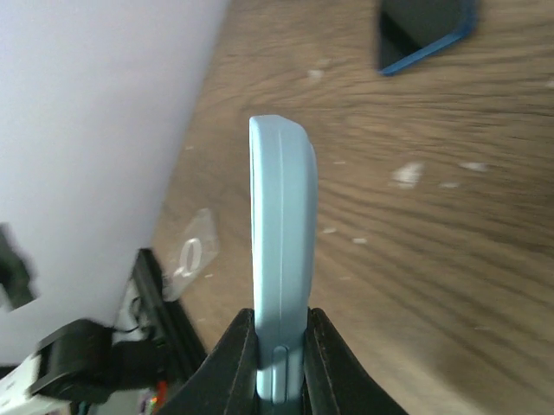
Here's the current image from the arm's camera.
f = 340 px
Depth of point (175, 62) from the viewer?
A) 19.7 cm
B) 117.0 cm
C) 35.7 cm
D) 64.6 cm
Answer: D
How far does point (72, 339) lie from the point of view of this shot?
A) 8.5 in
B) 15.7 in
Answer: B
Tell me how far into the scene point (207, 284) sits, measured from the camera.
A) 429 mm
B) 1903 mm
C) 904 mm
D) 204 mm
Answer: A
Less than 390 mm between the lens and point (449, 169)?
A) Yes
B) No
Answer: A
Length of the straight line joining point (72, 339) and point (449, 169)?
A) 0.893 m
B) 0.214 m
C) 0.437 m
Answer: C
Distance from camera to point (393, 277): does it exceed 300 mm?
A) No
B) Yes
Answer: A
